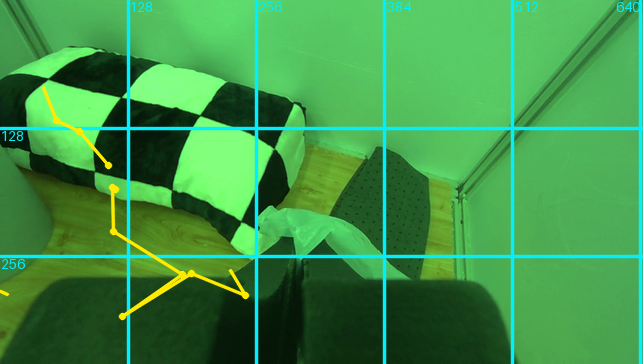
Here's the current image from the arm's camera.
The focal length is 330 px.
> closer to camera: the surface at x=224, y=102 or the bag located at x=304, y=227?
the bag located at x=304, y=227
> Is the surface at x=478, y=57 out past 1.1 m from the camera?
no
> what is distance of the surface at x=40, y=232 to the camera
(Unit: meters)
0.587 m
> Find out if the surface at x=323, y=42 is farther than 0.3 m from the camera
yes
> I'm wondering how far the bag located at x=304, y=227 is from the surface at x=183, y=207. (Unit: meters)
0.555 m
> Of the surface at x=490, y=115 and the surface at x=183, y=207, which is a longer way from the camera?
the surface at x=490, y=115
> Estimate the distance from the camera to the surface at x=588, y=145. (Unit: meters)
0.515 m
